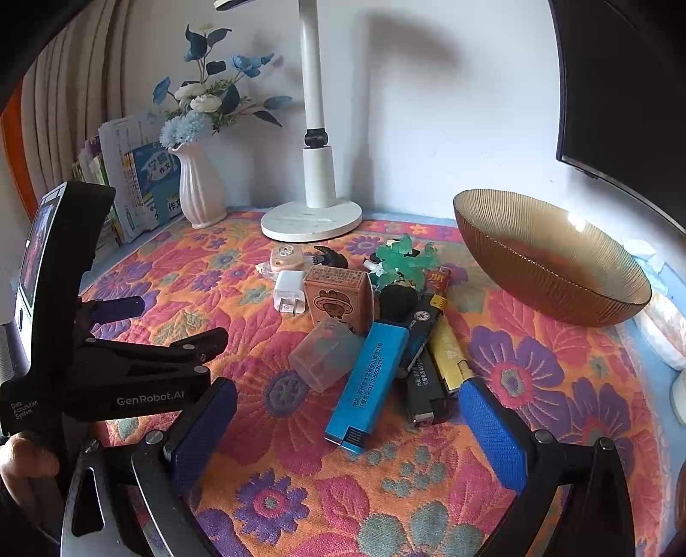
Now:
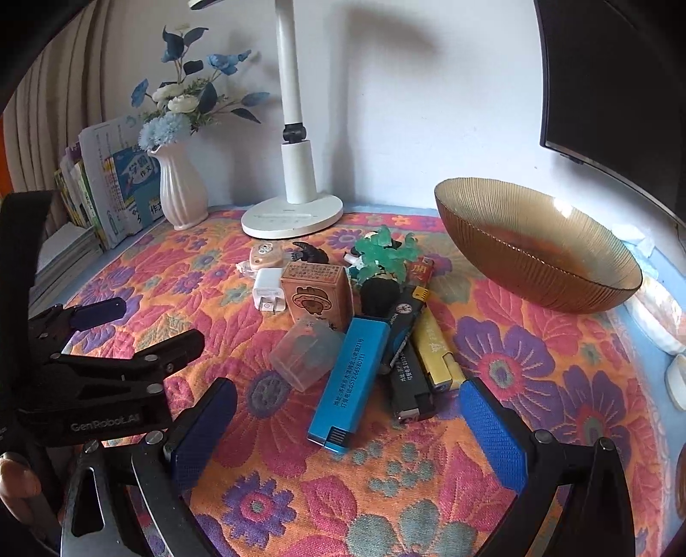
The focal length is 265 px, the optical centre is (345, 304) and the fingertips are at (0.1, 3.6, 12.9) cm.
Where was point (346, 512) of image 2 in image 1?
[359, 510]
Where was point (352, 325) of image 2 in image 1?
[372, 330]
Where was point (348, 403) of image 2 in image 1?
[366, 405]
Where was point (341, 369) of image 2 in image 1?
[361, 372]
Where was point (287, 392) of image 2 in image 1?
[305, 393]
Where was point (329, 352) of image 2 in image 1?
[349, 355]
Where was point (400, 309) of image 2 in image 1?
[418, 316]
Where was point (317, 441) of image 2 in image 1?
[334, 440]
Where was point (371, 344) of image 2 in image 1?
[390, 348]
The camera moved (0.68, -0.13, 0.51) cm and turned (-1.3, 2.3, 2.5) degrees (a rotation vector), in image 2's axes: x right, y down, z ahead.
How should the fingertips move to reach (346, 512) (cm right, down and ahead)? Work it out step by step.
Same point in image 1: (359, 510)
Lens distortion: too large to triangulate
Estimated depth ≈ 10.4 cm
Right of the camera ≈ 0.0 cm
Down from the camera ≈ 10.6 cm
From the fingertips = (right, down, depth) - fingertips = (0.0, 10.6, 10.4) - (0.1, 3.6, 12.9) = (-0.1, 7.0, -2.5) cm
Between the fingers? no
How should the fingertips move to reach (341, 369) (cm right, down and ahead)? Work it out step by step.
Same point in image 1: (361, 372)
Lens distortion: small
With the camera's turn undone = (361, 372) rotated by (1.3, -2.3, -2.5) degrees = (353, 365)
Shift in x = 353 - 341 = 12 px
Pixels from centre = 353 - 345 = 8 px
Depth = (focal length · move right - pixels from centre · move ahead) / shift = (265 · 0.68 - 8 · 0.51) / 12 = (180.2 - 4.08) / 12 = 176.12 / 12 = 14.7 cm
Right of the camera = (x - centre x) · depth / focal length = (341 - 345) · 14.7 / 265 = -0.2 cm
Down from the camera = (y - centre y) · depth / focal length = (369 - 304) · 14.7 / 265 = 3.6 cm
From the fingertips = (right, down, depth) - fingertips = (-0.2, 3.6, 14.7) - (0.1, 3.6, 12.9) = (-0.3, 0.0, 1.8) cm
Between the fingers? no
